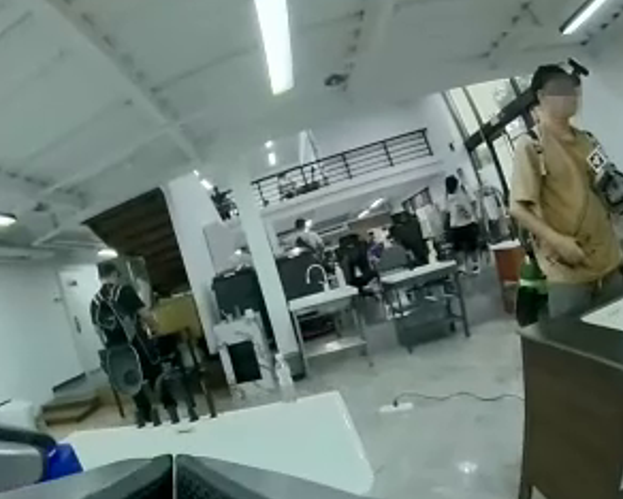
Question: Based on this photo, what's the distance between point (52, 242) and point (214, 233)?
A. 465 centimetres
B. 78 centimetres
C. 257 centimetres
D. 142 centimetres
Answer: C

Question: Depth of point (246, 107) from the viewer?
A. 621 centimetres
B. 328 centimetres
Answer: B

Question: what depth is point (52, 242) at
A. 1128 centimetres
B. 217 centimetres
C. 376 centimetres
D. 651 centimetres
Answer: C

